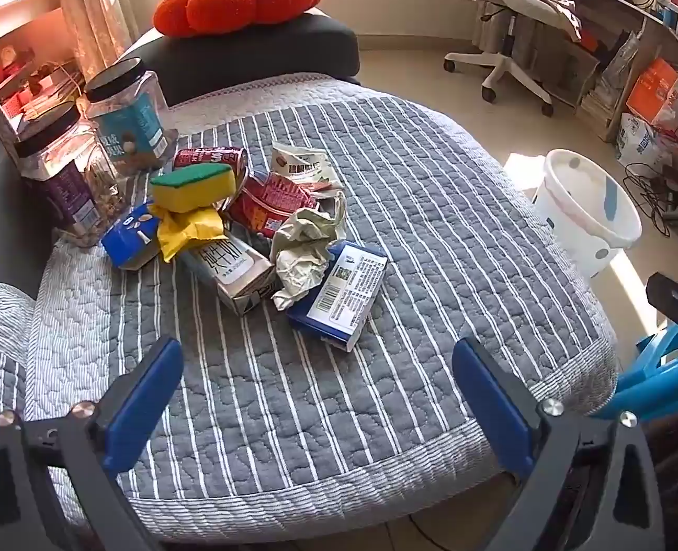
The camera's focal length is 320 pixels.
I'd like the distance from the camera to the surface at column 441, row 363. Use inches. 10.0 in
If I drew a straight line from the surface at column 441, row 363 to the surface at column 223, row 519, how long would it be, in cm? 21.5 cm
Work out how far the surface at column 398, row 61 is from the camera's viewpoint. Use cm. 131.8 cm
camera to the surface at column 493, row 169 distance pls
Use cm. 39.9 cm
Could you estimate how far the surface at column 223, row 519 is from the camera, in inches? 7.0 in
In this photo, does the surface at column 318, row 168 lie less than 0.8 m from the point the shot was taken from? Yes
